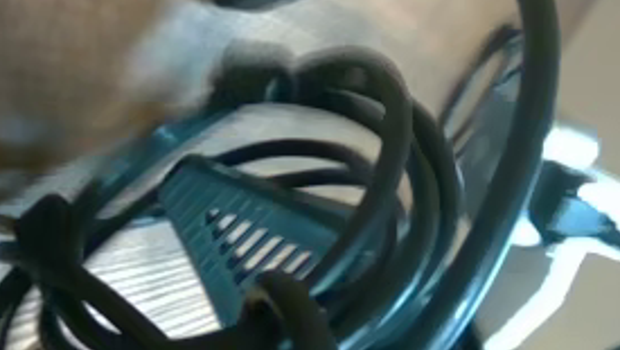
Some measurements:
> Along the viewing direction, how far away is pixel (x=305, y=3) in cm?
About 27.5 cm
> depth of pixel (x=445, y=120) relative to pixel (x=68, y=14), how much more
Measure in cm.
About 39.7 cm
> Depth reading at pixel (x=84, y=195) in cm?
About 22.1 cm
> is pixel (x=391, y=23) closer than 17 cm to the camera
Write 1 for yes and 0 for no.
0
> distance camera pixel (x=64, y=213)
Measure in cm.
About 20.1 cm
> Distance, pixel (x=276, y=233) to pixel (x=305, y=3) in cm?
About 10.3 cm
